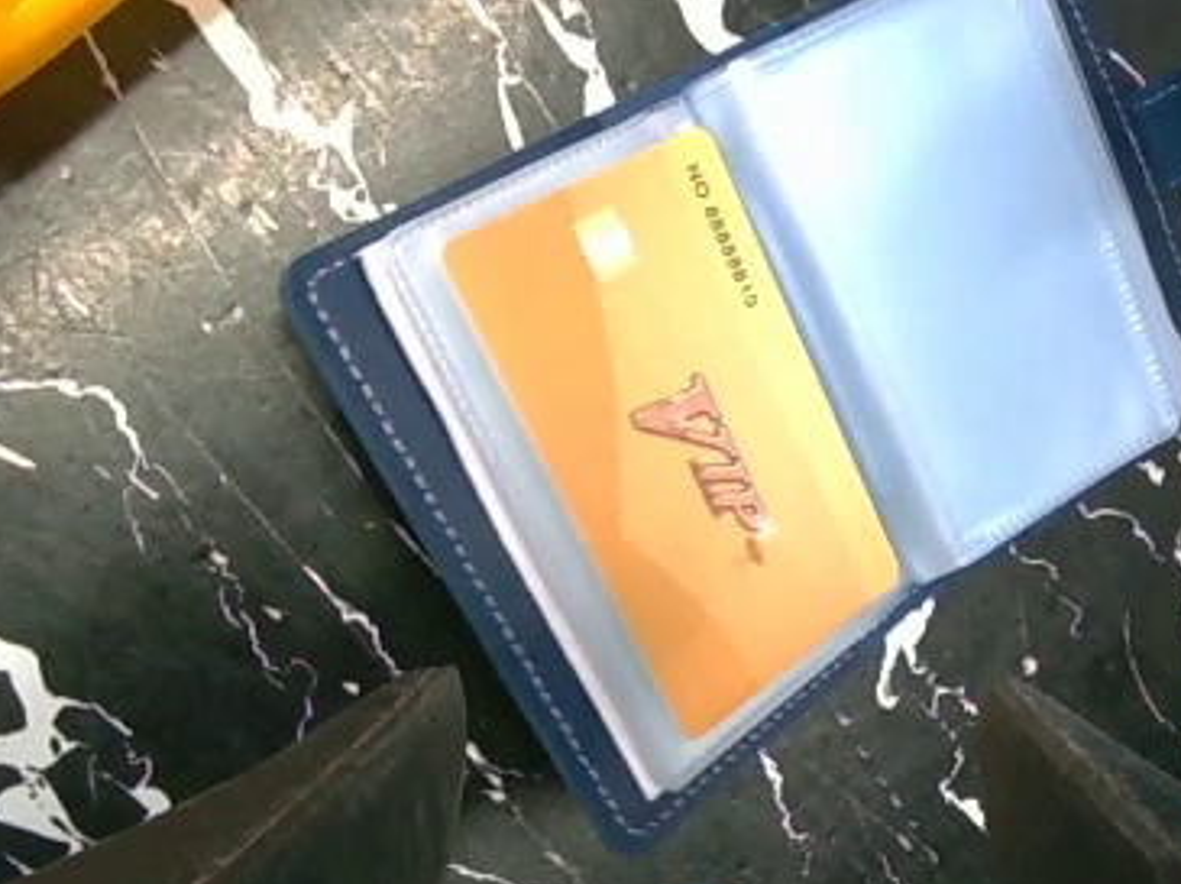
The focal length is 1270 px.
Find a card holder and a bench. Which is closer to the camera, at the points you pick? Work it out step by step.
Card holder: pixel (1017, 218), depth ≈ 22.2 cm
Bench: pixel (50, 545), depth ≈ 18.8 cm
Comparison: 18.8 < 22.2
Closer: bench
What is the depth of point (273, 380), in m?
0.197
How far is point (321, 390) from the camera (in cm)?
19.9
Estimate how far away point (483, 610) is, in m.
0.189
